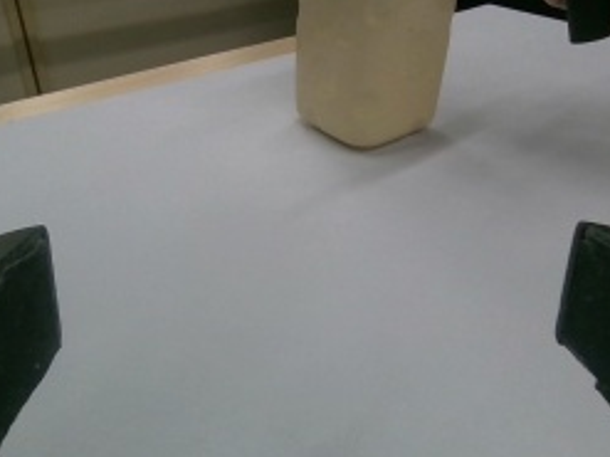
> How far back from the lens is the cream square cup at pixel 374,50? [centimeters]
The cream square cup at pixel 374,50 is at a depth of 32.1 cm.
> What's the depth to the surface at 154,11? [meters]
The depth of the surface at 154,11 is 1.546 m.
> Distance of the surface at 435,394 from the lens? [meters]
The surface at 435,394 appears at a camera distance of 0.210 m.
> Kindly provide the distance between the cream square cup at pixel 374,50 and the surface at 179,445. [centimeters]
The surface at 179,445 lies at a distance from the cream square cup at pixel 374,50 of about 24.2 cm.
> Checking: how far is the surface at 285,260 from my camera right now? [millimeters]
Seen from the camera, the surface at 285,260 lies at a depth of 271 mm.
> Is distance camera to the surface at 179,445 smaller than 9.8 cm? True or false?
False.
